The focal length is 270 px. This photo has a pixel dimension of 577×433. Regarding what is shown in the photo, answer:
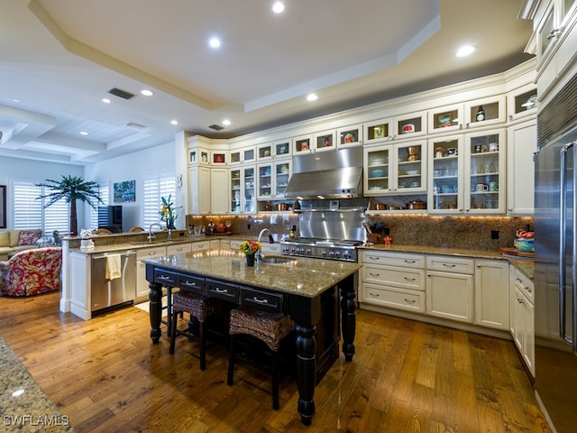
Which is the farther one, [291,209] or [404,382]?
[291,209]

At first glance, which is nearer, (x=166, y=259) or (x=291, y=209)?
(x=166, y=259)

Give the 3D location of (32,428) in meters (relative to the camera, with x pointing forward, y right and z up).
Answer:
(0.62, -0.60, -0.49)

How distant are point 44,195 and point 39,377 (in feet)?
26.4

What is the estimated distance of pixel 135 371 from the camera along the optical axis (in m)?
2.38

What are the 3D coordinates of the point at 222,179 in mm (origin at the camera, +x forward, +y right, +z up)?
(5629, -1406, 794)

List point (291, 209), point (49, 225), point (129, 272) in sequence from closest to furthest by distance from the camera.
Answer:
1. point (129, 272)
2. point (291, 209)
3. point (49, 225)

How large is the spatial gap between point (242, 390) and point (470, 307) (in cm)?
262

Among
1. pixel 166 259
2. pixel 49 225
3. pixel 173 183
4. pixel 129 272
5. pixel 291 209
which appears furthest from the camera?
pixel 49 225

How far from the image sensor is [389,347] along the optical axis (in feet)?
9.12

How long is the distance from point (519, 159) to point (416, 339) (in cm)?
226

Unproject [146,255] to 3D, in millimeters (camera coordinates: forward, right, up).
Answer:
(4180, -2238, -618)

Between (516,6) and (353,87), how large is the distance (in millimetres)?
1686

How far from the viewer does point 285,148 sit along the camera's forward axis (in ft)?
15.9

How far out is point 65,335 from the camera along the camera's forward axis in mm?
3078

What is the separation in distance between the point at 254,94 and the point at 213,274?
121 inches

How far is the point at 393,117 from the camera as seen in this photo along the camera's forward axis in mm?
3738

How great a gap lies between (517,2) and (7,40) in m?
4.55

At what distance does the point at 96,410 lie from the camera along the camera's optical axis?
6.31 ft

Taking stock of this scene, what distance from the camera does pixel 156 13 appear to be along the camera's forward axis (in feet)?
8.02

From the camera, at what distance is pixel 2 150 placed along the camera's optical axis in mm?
7012

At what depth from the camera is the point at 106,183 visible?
825cm

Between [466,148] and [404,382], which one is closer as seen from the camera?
[404,382]
